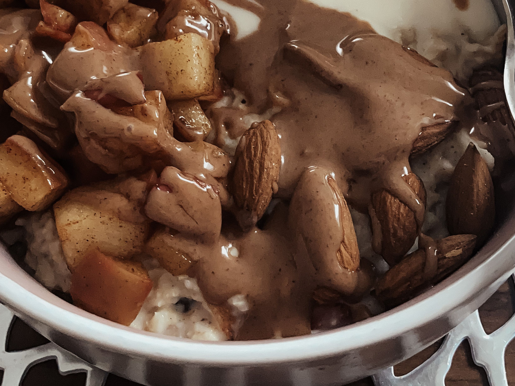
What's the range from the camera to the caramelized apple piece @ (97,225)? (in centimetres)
18.4 centimetres
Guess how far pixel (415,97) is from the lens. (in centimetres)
19.3 centimetres
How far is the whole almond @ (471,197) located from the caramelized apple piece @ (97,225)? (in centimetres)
7.9 centimetres
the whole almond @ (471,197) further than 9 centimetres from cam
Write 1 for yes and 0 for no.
1
